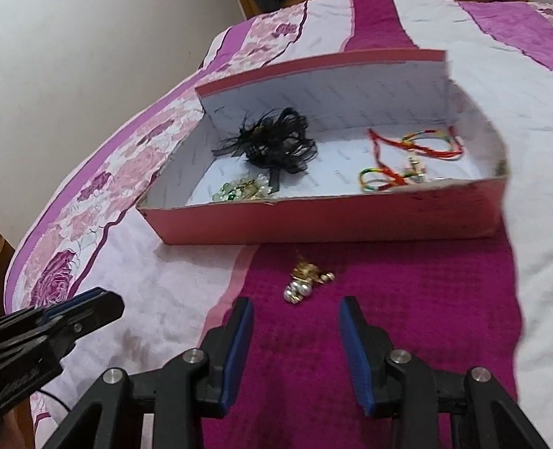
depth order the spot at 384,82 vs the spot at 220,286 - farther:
spot at 384,82
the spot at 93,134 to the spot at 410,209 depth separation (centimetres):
125
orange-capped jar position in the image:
Not visible
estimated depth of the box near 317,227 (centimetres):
17
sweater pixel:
Not in the image
